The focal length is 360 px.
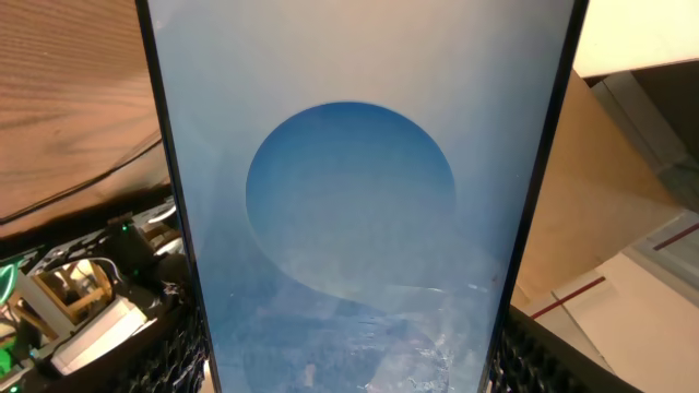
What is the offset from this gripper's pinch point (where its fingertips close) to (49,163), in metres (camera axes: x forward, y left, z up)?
(0.208, 0.261, 0.063)

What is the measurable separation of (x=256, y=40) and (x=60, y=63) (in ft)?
0.750

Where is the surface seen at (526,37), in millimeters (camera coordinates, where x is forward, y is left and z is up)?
(67, -33, 30)

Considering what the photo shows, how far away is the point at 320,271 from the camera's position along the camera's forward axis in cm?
8.6

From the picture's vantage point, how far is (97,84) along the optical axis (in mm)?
260

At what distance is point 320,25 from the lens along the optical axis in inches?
2.66

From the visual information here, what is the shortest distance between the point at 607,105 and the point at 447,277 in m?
0.970

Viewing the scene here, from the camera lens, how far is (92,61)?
0.775 feet

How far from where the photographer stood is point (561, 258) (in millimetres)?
901

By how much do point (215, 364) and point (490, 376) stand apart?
0.074 m

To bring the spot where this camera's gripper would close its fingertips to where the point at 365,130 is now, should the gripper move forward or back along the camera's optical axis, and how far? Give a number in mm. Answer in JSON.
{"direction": "back", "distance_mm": 20}

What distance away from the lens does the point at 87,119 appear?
0.946 ft

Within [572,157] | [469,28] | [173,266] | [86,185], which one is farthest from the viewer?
[572,157]

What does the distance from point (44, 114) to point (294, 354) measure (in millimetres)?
272

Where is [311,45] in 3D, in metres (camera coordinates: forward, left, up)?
(0.069, 0.008, 0.030)

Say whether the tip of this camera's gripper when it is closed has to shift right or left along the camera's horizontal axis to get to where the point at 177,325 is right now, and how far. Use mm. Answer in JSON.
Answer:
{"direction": "left", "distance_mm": 41}

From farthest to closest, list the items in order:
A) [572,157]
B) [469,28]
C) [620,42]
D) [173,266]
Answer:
[572,157] > [620,42] > [173,266] > [469,28]

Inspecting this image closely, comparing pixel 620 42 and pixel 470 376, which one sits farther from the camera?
pixel 620 42

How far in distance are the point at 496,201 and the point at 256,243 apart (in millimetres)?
56

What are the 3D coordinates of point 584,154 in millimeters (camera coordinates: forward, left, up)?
(840, -555, 102)

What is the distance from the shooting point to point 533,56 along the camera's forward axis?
0.068 m

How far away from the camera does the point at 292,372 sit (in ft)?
0.320

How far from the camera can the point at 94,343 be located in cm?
47.0

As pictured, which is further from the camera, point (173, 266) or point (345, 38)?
point (173, 266)

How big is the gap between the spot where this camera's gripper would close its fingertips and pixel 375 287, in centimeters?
1.5

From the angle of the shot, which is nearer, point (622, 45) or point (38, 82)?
point (38, 82)

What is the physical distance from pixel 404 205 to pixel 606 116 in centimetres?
95.5
